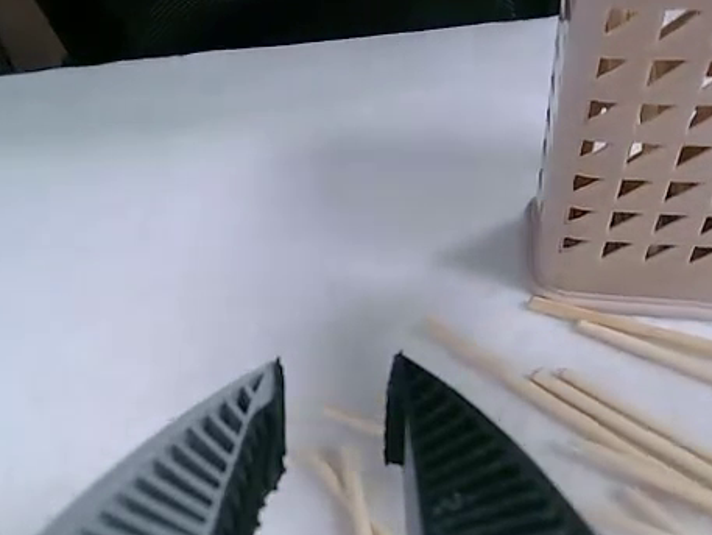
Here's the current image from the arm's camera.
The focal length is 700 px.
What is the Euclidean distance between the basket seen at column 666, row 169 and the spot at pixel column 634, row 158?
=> 1.0 centimeters
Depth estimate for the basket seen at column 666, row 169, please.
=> 23.2 centimeters
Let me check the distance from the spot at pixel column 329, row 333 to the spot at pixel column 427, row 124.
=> 14.5 centimeters
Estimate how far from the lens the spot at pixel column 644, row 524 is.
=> 22.4 centimeters
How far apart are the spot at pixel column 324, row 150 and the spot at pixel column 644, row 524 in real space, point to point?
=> 22.6 centimeters
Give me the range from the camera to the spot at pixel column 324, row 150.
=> 36.7 centimeters
